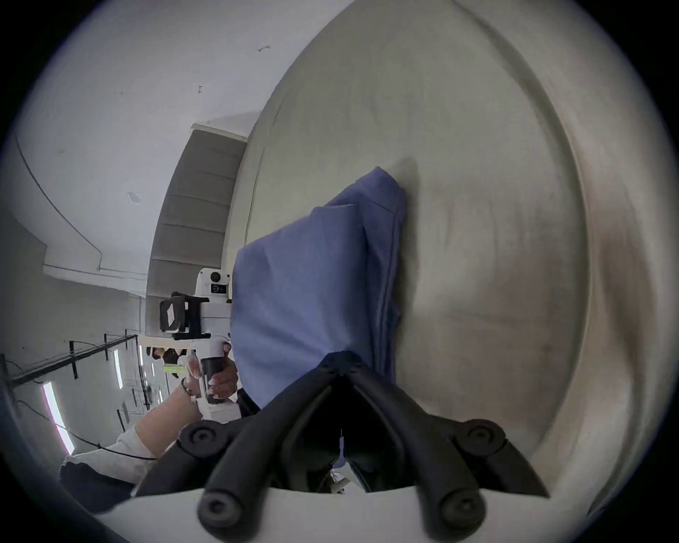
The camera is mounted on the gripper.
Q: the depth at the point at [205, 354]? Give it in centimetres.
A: Looks like 23 cm.
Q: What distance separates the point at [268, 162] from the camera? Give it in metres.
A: Maybe 0.38 m.
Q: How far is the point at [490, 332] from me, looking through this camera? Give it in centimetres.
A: I'd estimate 7 cm.
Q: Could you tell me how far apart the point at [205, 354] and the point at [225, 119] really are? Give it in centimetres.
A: That's roughly 127 cm.
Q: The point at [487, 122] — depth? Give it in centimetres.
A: About 7 cm from the camera.
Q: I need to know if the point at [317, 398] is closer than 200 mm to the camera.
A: Yes.
